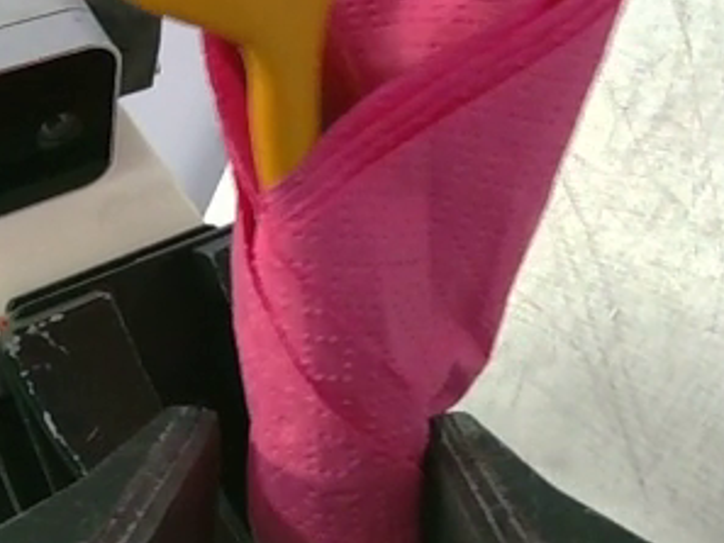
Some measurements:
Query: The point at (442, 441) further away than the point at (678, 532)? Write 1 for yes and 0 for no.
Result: 0
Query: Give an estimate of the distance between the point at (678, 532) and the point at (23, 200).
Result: 250 millimetres
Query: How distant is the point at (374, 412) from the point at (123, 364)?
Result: 80 millimetres
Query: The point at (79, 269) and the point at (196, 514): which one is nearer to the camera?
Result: the point at (196, 514)
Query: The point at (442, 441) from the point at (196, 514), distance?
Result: 32 millimetres
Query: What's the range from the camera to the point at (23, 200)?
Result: 192 millimetres
